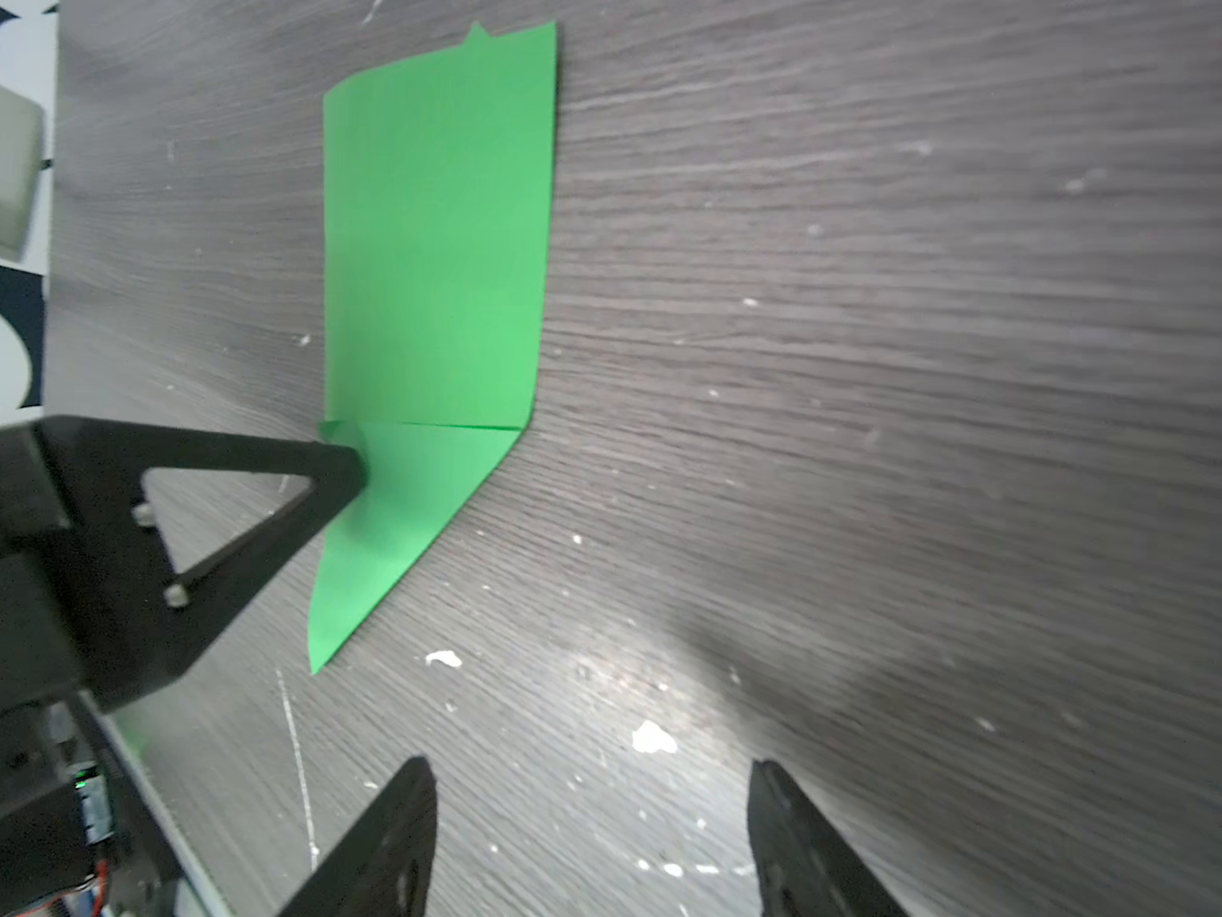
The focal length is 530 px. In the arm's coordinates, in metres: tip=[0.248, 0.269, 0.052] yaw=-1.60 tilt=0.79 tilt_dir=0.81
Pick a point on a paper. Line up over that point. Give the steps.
Paper: at (442, 124)
Going straight down, the gripper lands at: (683, 714)
Gap right in the image ~ -0.078 m
Gap up in the image ~ 0.158 m
Image right, in the arm's axes = (cos(yaw), sin(yaw)) = (cos(-1.60), sin(-1.60)) = (-0.029, -1.000)
Image up, in the arm's axes = (-sin(yaw), cos(yaw)) = (1.000, -0.029)
Move = gap right * image right + gap up * image up = -0.078 * (-0.029, -1.000) + 0.158 * (1.000, -0.029) = (0.160, 0.073) m
New position = tip + move = (0.248, 0.269) + (0.160, 0.073) = (0.408, 0.342) m
Distance to move = sqrt(0.160**2 + 0.073**2) = 0.176 m
Already lined up (within 0.02 m)? 0.176 >= 0.02, so no
